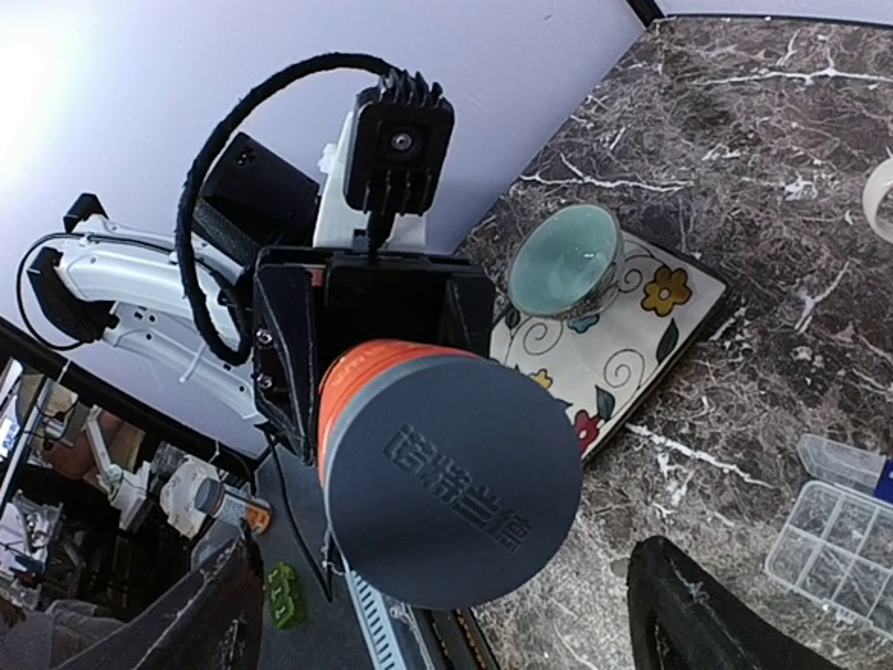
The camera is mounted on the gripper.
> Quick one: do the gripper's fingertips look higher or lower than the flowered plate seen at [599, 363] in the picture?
Lower
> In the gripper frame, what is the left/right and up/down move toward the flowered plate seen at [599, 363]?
Right 13.3 centimetres; down 14.8 centimetres
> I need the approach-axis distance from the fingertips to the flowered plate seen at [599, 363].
Around 31.3 centimetres
